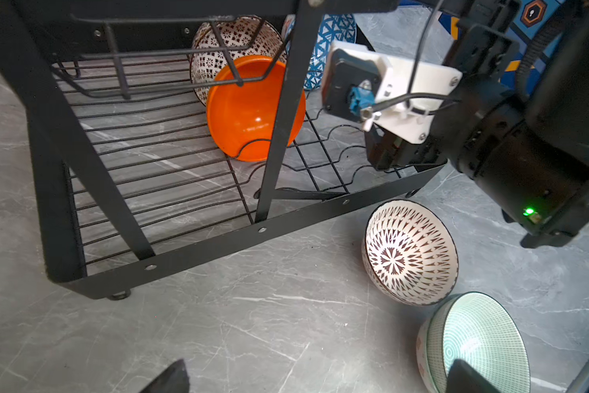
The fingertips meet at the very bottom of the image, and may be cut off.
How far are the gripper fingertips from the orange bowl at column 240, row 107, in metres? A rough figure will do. 0.29 m
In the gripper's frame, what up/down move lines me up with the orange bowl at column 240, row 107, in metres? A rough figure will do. 0.06 m up
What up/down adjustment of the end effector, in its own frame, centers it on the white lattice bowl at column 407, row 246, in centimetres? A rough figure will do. 9 cm down
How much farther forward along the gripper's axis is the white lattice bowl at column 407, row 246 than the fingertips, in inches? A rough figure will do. 9 in
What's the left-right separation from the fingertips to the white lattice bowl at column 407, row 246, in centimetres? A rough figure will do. 12 cm right
